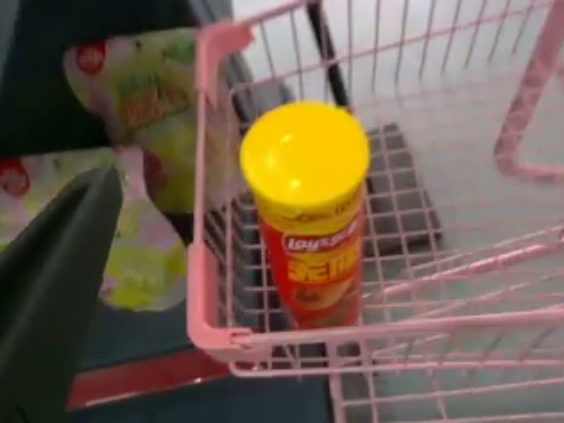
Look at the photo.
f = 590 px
distance camera the surface at (88, 153)
I need it in meters.
0.540 m
How far is it from the surface at (230, 352) over to the surface at (86, 13) (meters)?
0.385 m
Find out if the surface at (217, 156) is farther than 1 m from the camera
no
depth from camera for the surface at (122, 158)
I need it in meters.
0.532 m
